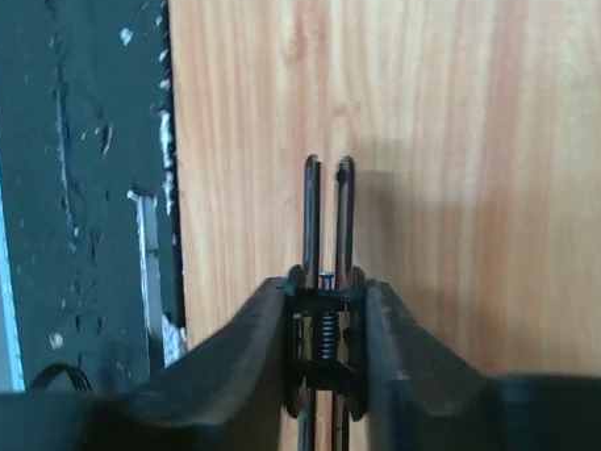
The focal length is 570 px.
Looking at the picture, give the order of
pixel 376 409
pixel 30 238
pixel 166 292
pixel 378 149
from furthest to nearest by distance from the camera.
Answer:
pixel 30 238, pixel 166 292, pixel 378 149, pixel 376 409

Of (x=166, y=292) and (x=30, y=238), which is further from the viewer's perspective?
(x=30, y=238)

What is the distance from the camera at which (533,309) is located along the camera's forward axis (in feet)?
0.515

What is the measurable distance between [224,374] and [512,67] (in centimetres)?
11.4

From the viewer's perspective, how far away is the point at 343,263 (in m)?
0.158

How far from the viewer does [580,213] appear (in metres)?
0.146

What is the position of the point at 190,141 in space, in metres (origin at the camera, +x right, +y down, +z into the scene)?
(-0.042, -0.032, 0.220)

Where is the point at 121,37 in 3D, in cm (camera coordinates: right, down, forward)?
(-7.1, -7.5, 22.8)

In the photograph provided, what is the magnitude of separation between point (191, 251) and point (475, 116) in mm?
124

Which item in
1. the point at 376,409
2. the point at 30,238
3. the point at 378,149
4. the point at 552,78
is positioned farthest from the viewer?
the point at 30,238

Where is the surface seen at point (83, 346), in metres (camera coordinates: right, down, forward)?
(-0.104, 0.058, 0.274)

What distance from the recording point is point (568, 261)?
0.491 feet

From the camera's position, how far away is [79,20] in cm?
23.9

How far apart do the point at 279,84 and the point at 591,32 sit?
0.318ft

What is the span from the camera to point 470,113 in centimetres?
15.8

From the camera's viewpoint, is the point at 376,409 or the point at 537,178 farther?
the point at 537,178

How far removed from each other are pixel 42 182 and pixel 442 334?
0.651ft

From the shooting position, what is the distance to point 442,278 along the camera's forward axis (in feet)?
0.560

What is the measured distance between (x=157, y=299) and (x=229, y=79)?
0.099 metres

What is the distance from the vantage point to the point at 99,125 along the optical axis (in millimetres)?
244

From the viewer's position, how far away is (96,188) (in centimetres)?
25.0

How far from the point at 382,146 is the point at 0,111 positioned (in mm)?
202
